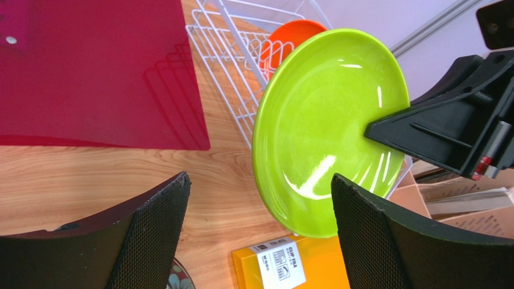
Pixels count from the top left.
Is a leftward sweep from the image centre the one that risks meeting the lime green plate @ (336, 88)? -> No
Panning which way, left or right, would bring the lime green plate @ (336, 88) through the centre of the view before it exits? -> Right
